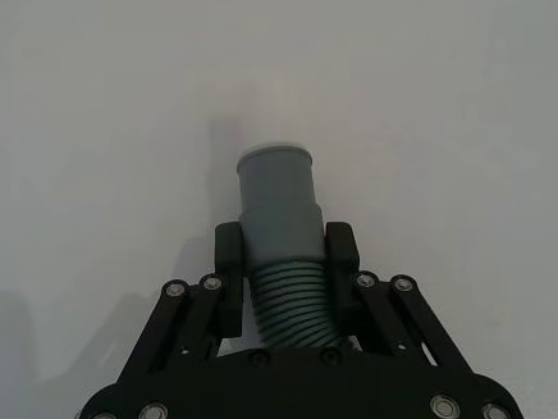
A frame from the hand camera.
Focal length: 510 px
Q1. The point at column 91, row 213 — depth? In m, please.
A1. 0.203

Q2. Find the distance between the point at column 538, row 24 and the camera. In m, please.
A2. 0.217

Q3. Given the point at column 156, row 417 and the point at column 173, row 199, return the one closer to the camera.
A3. point at column 156, row 417

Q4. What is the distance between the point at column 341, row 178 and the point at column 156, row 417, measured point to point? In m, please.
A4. 0.112

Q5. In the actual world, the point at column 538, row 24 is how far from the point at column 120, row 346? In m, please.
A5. 0.217

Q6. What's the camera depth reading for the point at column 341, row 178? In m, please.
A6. 0.188

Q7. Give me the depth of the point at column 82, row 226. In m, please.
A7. 0.201

